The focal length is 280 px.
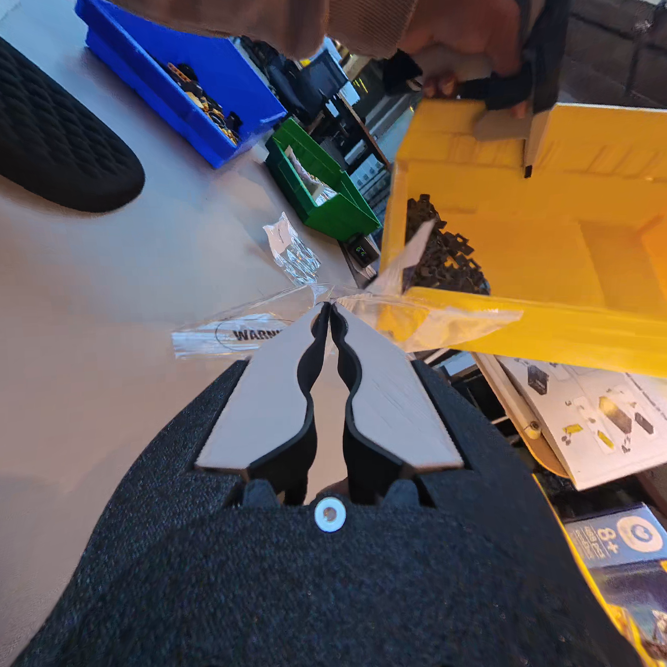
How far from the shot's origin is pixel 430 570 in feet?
0.147

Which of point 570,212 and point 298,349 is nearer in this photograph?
point 298,349

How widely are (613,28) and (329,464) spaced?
5241mm

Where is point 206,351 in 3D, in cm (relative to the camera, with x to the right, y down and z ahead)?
(-10.5, 1.5, 23.1)

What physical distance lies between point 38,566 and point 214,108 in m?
0.652

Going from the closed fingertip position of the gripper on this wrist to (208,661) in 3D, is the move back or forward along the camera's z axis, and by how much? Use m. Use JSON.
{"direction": "back", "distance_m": 0.116}

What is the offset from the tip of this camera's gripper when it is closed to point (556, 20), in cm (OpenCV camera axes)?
(15.3, -20.1, 4.0)

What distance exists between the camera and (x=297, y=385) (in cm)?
8.5

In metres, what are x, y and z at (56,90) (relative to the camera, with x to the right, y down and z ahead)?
(-0.240, -0.211, 0.242)

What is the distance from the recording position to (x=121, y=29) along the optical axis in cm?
32.6

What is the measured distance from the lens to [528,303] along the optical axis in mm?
180

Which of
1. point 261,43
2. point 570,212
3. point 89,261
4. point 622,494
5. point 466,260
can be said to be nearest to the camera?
point 89,261

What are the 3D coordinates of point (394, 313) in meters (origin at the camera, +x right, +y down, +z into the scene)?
(0.034, -0.011, 0.158)

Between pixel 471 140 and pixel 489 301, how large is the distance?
0.192m

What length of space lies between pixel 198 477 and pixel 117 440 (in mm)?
142

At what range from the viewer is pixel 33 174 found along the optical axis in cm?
19.4

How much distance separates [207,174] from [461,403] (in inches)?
18.51

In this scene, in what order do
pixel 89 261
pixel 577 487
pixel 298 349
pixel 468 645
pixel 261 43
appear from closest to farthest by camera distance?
1. pixel 468 645
2. pixel 298 349
3. pixel 89 261
4. pixel 577 487
5. pixel 261 43

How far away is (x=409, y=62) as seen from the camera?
24.3 cm

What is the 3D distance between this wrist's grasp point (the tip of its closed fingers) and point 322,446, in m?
0.188

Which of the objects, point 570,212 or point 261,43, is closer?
point 570,212

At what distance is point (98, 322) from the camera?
0.616 ft

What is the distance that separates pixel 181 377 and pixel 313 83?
4170mm

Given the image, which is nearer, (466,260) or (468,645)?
(468,645)

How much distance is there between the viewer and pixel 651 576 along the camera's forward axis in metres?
0.397

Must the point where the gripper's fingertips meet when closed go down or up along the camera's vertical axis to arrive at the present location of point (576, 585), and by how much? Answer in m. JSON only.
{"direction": "down", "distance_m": 0.056}

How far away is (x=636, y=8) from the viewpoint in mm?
2602
